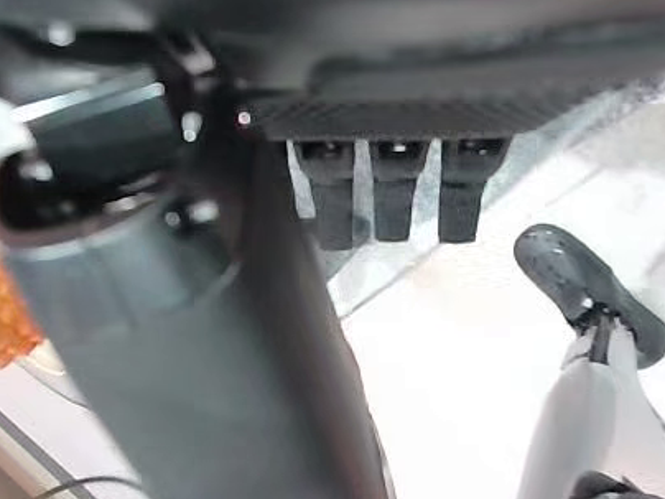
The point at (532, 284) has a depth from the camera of 61.5 cm.
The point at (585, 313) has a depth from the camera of 55.9 cm.
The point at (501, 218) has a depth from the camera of 61.6 cm.
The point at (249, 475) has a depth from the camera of 7.0 cm.
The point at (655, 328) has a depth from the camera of 55.7 cm.
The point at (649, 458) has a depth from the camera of 30.8 cm.
